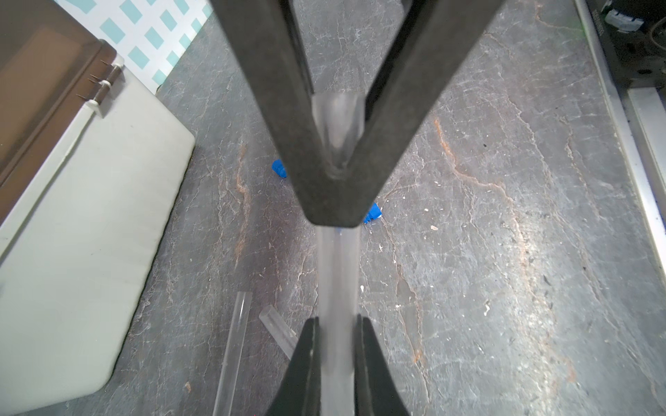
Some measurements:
> What's the camera depth reading for point x=125, y=141 in m? Roughly is fine. Tell me briefly.
The depth is 0.26 metres.
> need distance point x=492, y=401 to point x=565, y=146
Report lengths in m. Roughly is fine. Tell me briefly.
About 0.23 metres apart.
> Along the viewing direction, how far away is point x=80, y=317 in m? Roughly is fine. Tell me briefly.
Approximately 0.21 metres.
> distance from camera to point x=549, y=119 in m? Roughly is fine. Tell me briefly.
Approximately 0.25 metres.
> Give me the depth of point x=408, y=307. Report lengths in m. Roughly is fine. Tell me briefly.
0.20 metres from the camera.
